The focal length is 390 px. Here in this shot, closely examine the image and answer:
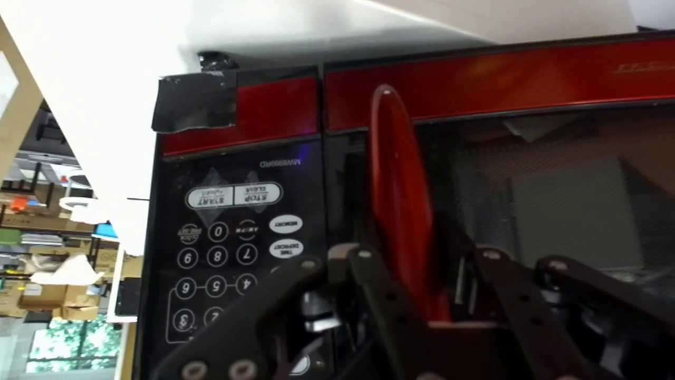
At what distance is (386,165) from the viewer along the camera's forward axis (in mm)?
173

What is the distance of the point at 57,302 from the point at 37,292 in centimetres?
16.2

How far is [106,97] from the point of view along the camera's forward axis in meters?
0.308

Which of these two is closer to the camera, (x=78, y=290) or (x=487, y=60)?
(x=487, y=60)

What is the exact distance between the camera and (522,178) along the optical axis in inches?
8.23

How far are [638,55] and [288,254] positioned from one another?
0.225m

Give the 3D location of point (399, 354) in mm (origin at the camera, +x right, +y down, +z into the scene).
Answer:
(12, 32, 76)

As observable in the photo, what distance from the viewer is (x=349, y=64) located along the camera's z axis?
0.238 m

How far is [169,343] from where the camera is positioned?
0.646 feet

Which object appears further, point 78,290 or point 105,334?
point 105,334

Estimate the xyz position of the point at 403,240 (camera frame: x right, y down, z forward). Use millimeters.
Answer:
(26, 20, 158)

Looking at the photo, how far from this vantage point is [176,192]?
0.224 meters

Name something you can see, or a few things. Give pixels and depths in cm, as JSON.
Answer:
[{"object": "red door handle", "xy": [398, 174], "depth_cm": 17.0}]

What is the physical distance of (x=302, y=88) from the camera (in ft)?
0.766

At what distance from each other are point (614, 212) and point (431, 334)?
0.169 metres

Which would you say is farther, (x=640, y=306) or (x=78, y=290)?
(x=78, y=290)

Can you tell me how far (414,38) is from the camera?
24.4 centimetres

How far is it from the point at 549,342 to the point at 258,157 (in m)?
0.179
